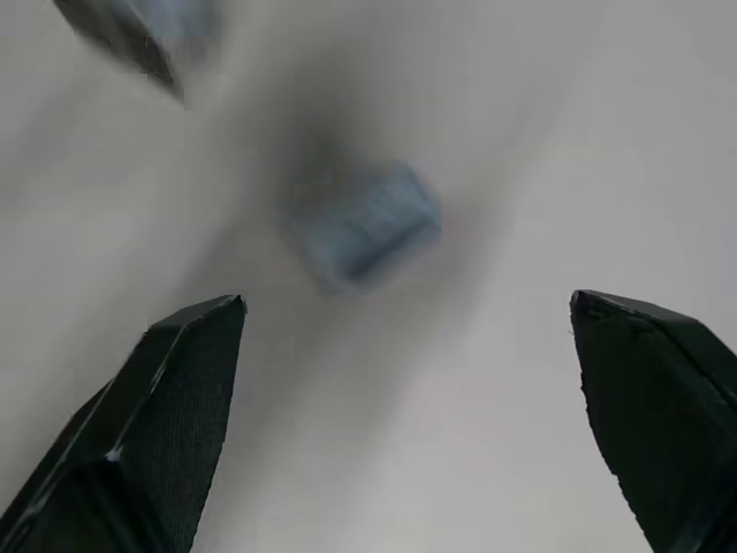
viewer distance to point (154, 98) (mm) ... 154
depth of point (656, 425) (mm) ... 69
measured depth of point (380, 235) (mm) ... 139
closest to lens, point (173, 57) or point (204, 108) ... point (173, 57)
